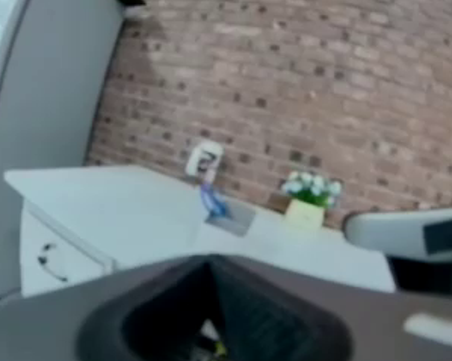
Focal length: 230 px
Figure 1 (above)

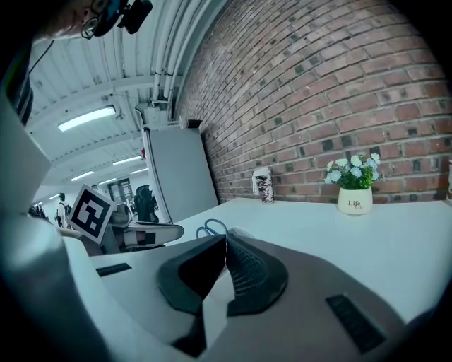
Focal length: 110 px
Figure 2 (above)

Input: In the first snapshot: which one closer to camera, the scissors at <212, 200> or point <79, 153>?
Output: scissors at <212, 200>
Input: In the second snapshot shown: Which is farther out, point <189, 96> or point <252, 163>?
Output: point <189, 96>
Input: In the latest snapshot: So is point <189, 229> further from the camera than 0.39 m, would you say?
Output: yes
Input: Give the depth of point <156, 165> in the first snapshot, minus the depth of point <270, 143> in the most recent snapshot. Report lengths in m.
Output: 0.459
